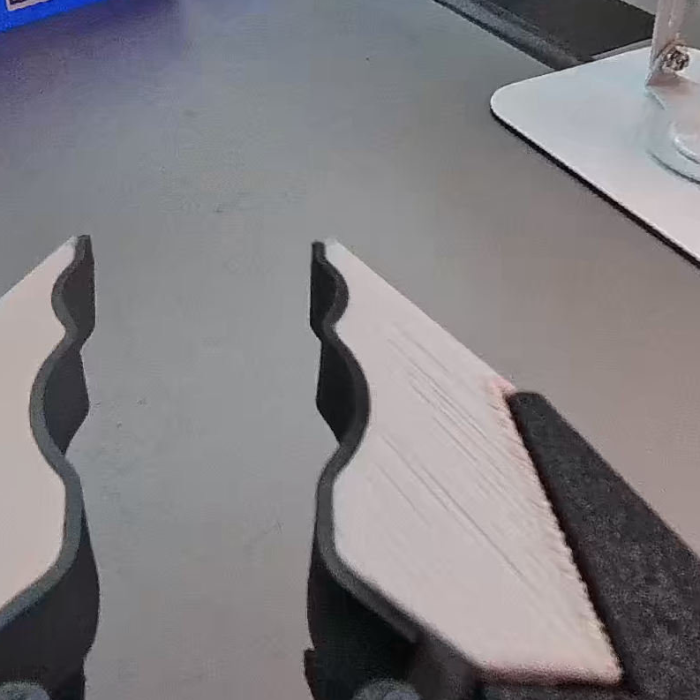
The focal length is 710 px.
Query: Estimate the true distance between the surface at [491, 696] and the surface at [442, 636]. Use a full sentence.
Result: The straight-line distance between the surface at [491, 696] and the surface at [442, 636] is 0.6 cm.
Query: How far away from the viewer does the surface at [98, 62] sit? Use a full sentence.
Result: The surface at [98, 62] lies at roughly 47.7 cm from the camera.
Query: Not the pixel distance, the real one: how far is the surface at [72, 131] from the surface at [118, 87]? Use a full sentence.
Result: The surface at [72, 131] and the surface at [118, 87] sit about 6.0 cm from each other.
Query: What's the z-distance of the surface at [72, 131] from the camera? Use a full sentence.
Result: In this image, the depth of the surface at [72, 131] is roughly 41.6 cm.
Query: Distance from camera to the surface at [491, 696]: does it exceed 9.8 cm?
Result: no
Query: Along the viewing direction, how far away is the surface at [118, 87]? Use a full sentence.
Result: Relative to the camera, the surface at [118, 87] sits at a depth of 45.6 cm.
